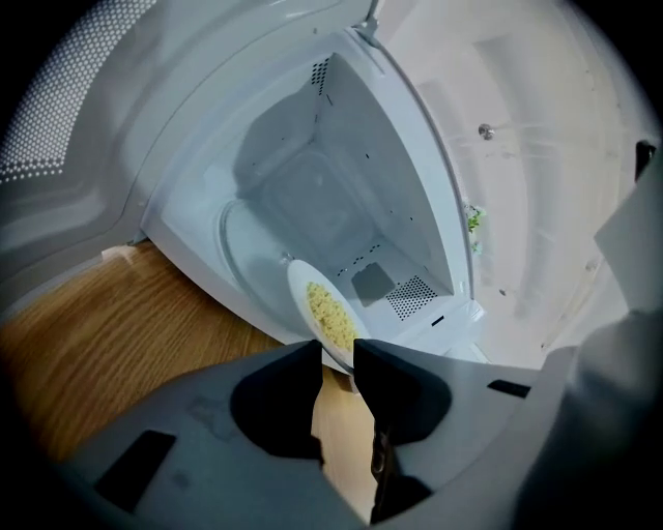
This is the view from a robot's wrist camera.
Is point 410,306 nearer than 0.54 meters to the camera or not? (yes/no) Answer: yes
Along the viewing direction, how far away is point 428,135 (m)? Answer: 0.087 meters
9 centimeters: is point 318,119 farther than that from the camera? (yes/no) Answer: yes
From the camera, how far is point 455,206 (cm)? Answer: 11.9 centimeters
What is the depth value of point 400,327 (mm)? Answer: 205 millimeters
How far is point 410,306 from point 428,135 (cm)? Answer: 21.2 centimeters
